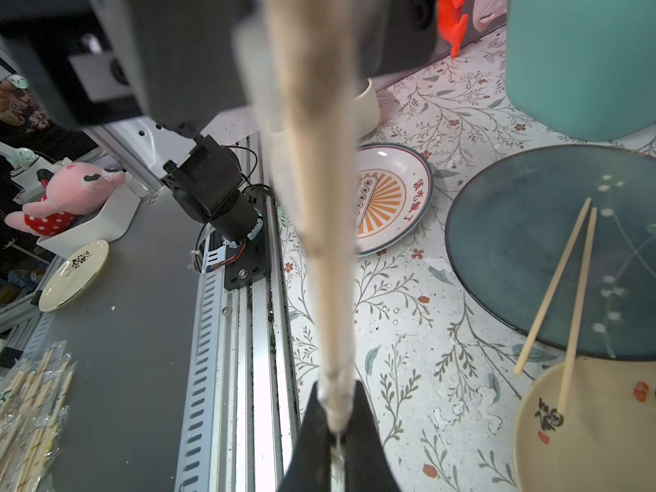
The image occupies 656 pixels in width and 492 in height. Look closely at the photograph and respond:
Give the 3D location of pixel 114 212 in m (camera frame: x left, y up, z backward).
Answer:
(0.454, 0.066, -0.602)

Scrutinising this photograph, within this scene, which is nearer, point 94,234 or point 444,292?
point 444,292

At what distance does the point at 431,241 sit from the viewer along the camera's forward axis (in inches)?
12.52

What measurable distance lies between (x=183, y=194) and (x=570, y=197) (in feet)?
1.429

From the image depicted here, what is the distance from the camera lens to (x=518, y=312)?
0.227 metres

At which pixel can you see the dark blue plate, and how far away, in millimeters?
[543,238], 262 millimeters

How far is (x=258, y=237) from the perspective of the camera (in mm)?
428

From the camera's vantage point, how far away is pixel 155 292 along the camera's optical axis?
46.4 centimetres

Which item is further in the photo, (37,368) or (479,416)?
(37,368)

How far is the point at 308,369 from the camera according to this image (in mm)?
291

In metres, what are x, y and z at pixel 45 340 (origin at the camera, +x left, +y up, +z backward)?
(0.497, -0.156, -0.506)

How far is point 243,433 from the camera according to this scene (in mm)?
283

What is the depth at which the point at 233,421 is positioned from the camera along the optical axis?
293mm

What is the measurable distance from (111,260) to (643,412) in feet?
2.522

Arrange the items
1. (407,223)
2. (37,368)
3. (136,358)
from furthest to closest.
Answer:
(37,368)
(136,358)
(407,223)

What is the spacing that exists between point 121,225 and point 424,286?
644 millimetres

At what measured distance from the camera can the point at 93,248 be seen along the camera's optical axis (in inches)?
23.75

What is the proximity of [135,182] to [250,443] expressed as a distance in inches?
24.93

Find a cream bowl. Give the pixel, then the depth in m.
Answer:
(629, 430), 0.178 m
